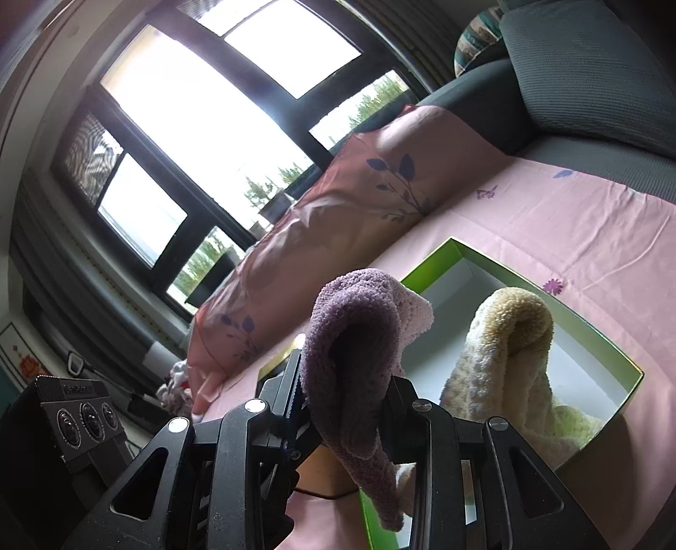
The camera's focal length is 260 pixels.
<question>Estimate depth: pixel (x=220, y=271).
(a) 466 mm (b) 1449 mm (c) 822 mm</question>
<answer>b</answer>
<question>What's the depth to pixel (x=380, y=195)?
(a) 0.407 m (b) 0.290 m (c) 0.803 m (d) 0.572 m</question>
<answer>d</answer>
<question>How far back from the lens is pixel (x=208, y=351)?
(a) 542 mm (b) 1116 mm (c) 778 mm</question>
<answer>c</answer>
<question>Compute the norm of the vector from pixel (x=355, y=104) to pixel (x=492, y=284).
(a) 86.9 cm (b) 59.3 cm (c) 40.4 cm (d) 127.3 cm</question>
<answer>d</answer>
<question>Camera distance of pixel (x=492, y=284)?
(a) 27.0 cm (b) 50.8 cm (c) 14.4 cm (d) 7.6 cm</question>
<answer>a</answer>
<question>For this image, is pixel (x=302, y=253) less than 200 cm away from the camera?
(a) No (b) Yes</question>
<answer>b</answer>
